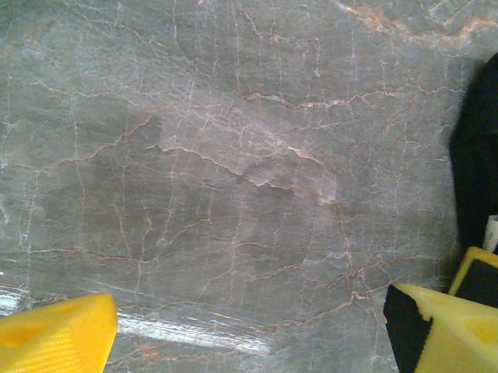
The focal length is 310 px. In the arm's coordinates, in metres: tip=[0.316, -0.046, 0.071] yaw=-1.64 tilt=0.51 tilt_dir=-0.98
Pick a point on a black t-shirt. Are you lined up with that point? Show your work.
Black t-shirt: at (476, 171)
Going straight down, the gripper lands at: (199, 242)
Gap right in the picture ≈ 0.187 m
Gap up in the picture ≈ 0.026 m
Picture right, in the arm's axes = (cos(yaw), sin(yaw)) = (cos(-1.64), sin(-1.64)) = (-0.069, -0.998)
Picture up, in the arm's axes = (-sin(yaw), cos(yaw)) = (0.998, -0.069)
Move = gap right × picture right + gap up × picture up = 0.187 × (-0.069, -0.998) + 0.026 × (0.998, -0.069) = (0.013, -0.188) m
Goal = tip + move = (0.316, -0.046) + (0.013, -0.188) = (0.329, -0.234) m
Distance to move = √(0.013² + (-0.188)²) = 0.188 m
Lined up (within 0.02 m)? 0.188 ≥ 0.02, so no
